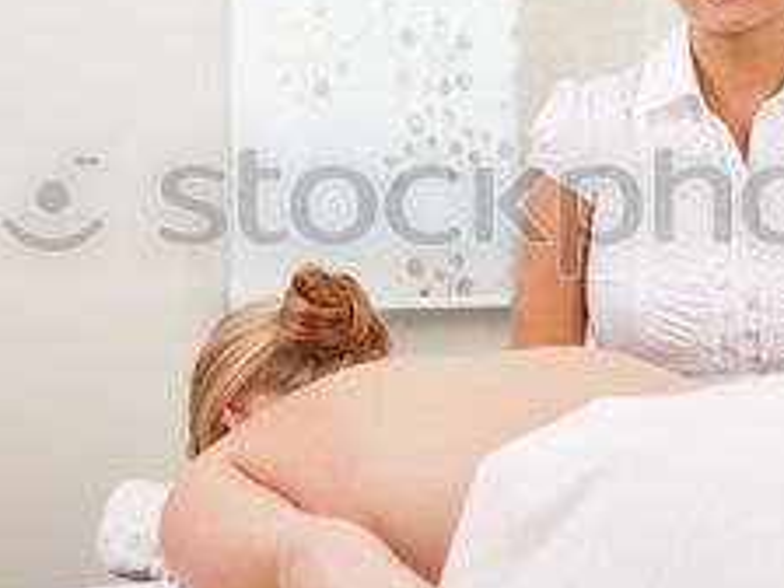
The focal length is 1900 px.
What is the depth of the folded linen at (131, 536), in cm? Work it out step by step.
Edges: (131, 480), (131, 580)
True size: about 9.6 cm
Size in the image = 580 - 480 = 100 px
Distance = focal length * true size / size in the image = 1900 * 9.6 / 100 = 182.4 cm
